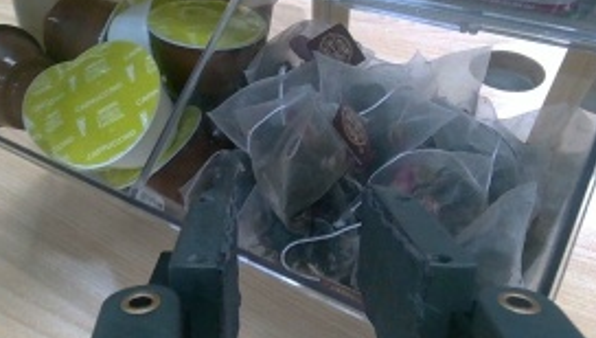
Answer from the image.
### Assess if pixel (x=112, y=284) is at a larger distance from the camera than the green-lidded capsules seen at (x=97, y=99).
Yep.

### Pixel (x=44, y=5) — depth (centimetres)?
Around 23.9cm.

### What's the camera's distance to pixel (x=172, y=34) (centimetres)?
Around 20.1cm.

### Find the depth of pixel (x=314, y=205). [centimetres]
Around 18.3cm.

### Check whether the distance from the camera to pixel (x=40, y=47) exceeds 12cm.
Yep.

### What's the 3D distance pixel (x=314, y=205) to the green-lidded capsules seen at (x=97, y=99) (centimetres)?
Around 9.3cm.

